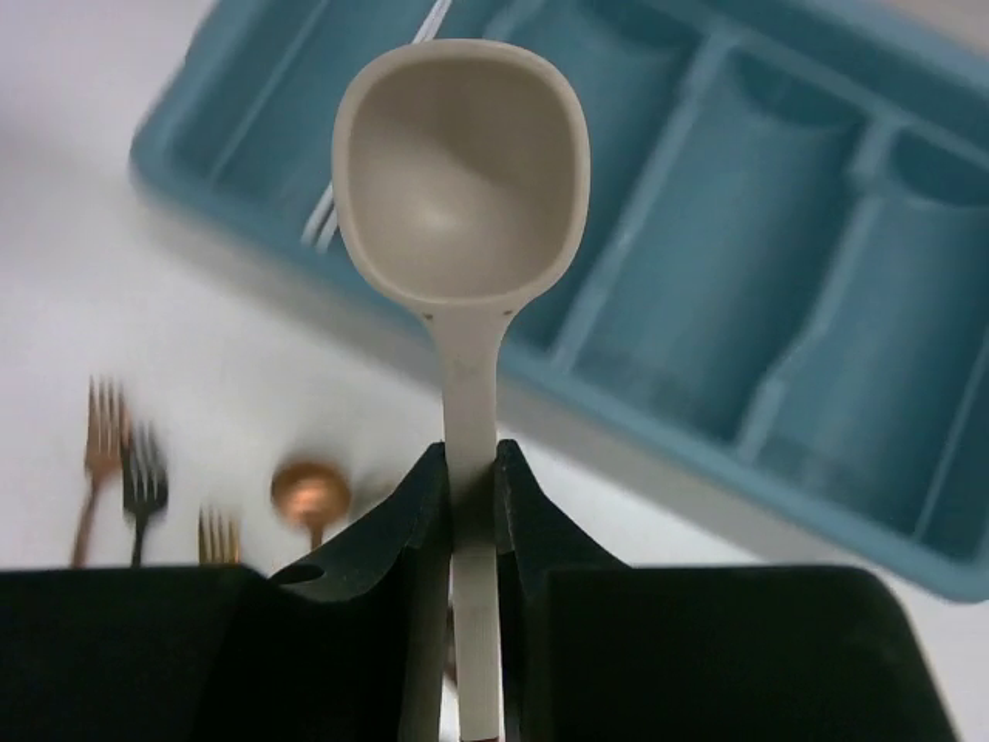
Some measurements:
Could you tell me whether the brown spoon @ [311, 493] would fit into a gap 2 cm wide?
No.
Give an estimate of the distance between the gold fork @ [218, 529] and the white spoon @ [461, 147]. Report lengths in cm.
33.2 cm.
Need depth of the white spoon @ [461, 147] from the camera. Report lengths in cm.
12.4 cm.
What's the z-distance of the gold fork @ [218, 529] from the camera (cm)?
37.5 cm.
